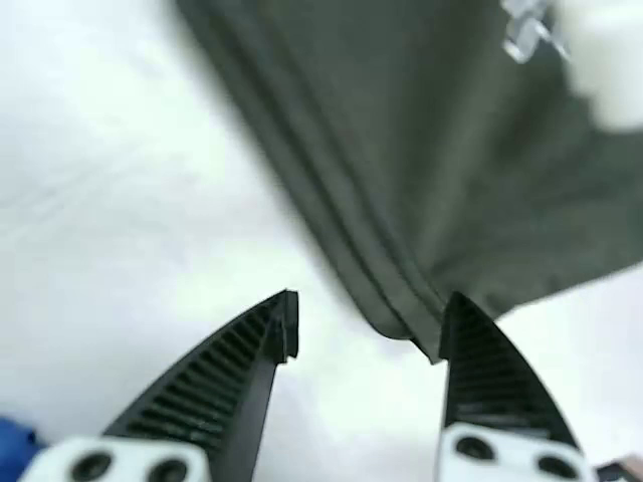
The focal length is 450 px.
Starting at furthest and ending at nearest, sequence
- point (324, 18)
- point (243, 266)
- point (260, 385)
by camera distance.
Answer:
point (243, 266)
point (324, 18)
point (260, 385)

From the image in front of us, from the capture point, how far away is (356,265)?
0.179 metres

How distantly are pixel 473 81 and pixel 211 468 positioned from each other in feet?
0.450

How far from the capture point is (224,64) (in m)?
0.151

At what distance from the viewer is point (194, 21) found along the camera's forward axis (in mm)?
146

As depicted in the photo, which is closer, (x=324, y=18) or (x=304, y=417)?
(x=324, y=18)

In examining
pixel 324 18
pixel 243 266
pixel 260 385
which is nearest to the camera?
pixel 260 385

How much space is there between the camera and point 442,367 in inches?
7.72

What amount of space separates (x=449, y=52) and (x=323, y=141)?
0.050 m

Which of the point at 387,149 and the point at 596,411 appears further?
the point at 596,411

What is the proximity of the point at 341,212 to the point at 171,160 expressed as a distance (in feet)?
0.212

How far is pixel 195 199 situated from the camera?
0.170 meters

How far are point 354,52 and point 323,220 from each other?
0.059m

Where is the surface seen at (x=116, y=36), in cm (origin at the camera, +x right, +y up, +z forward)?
(-6.7, 6.7, 14.8)

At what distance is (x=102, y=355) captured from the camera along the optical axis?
0.199 m

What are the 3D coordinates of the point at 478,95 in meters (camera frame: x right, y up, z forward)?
(0.053, 0.049, 0.153)

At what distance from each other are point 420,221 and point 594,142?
0.064m

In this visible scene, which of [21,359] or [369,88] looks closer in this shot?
[369,88]

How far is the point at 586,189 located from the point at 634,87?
0.036 m

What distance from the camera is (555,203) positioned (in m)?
0.167

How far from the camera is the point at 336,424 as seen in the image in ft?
0.687

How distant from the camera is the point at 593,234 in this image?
0.563ft

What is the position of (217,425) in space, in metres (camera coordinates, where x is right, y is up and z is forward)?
(-0.019, -0.033, 0.083)
